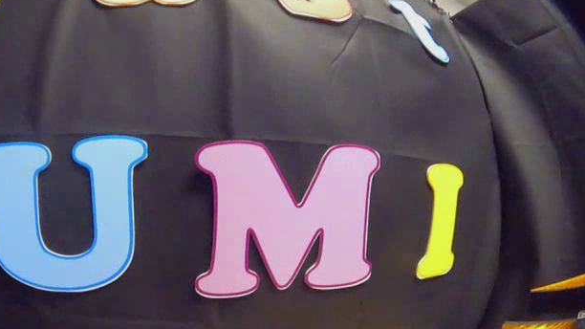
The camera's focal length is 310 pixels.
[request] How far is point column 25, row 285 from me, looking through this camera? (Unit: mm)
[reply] From the lens, point column 25, row 285 is about 353 mm away.
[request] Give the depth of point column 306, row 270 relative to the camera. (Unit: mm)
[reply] Point column 306, row 270 sits 556 mm from the camera.
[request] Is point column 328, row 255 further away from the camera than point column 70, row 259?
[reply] yes
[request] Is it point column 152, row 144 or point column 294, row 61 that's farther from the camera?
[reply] Between point column 152, row 144 and point column 294, row 61, the one lying at greater depth is point column 294, row 61.
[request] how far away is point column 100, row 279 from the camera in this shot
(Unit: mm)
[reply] In camera coordinates, point column 100, row 279 has a depth of 411 mm.
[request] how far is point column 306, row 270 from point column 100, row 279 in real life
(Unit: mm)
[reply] Going straight from point column 100, row 279 to point column 306, row 270 covers 384 mm.
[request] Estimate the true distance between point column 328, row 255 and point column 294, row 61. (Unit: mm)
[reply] Measured in 3D, the distance from point column 328, row 255 to point column 294, row 61 is 428 mm.
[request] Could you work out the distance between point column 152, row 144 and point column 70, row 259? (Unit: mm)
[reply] Point column 152, row 144 and point column 70, row 259 sit about 274 mm from each other.
